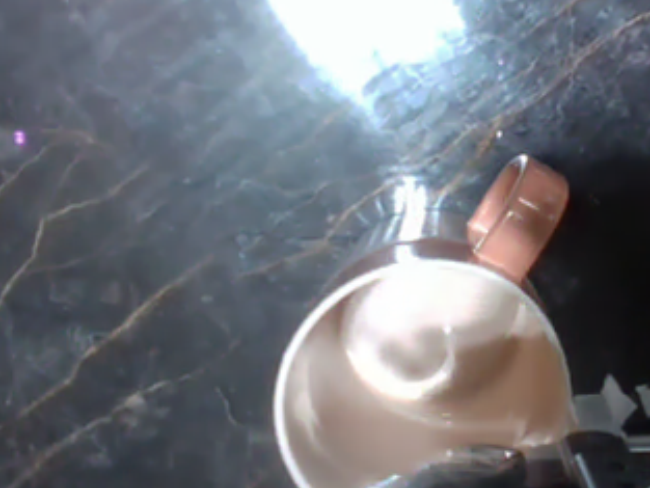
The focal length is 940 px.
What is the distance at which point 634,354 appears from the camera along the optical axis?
1.160 ft

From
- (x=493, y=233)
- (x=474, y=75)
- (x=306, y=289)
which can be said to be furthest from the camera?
(x=306, y=289)

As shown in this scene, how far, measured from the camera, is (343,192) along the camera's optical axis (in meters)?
0.355

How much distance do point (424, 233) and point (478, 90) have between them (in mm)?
57

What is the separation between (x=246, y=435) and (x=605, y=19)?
0.686ft

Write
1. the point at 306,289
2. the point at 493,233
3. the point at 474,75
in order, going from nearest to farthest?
the point at 493,233
the point at 474,75
the point at 306,289

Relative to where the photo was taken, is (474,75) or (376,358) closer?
(474,75)

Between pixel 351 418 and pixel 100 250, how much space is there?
11.5cm

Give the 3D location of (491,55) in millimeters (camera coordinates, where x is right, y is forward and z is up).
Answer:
(61, 339, 70)

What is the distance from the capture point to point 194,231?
0.364 metres

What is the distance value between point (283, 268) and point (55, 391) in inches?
3.90

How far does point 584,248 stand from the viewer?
34.8 cm

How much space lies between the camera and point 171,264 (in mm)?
367

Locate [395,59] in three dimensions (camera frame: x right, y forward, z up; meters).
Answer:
(0.026, 0.344, 0.068)

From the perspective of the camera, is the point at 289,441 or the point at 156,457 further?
the point at 156,457

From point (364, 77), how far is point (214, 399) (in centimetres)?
13.6

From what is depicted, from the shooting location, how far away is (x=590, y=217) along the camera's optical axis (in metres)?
0.346

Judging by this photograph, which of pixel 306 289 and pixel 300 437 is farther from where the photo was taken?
pixel 306 289

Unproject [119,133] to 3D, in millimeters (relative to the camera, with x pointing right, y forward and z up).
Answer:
(-74, 360, 41)

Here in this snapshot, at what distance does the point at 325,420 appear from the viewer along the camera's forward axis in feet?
0.998

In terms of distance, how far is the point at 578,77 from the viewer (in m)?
0.337

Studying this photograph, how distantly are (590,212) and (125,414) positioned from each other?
7.64 inches

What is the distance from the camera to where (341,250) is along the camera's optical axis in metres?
0.359
